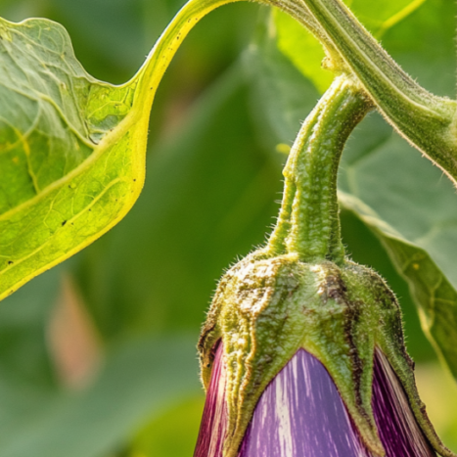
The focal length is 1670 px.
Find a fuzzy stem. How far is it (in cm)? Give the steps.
Pixel: (318, 178)
Edge pixels: (297, 256), (343, 75)
Size in pixels = √((343 - 297)² + (256 - 75)²) = 187 px
Physical size ≈ 4.5 cm
Distance = focal length × physical size / size in pixels = 1670 × 4.5 / 187 = 40.2 cm
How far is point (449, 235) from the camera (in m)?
0.520
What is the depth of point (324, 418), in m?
0.402
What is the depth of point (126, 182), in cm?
40.7
